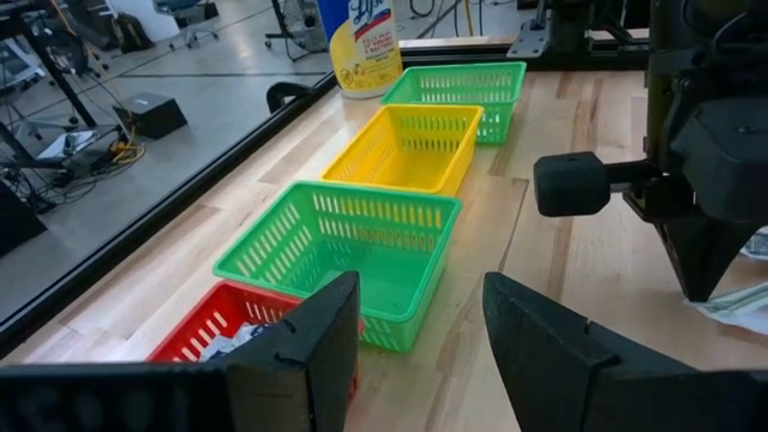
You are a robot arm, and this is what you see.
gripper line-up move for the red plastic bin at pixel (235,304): 11 cm left; 9 cm down
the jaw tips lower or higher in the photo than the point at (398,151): lower
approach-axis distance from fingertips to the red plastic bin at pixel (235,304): 13 cm
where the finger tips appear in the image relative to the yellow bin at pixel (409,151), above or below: below
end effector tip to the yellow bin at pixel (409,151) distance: 35 cm
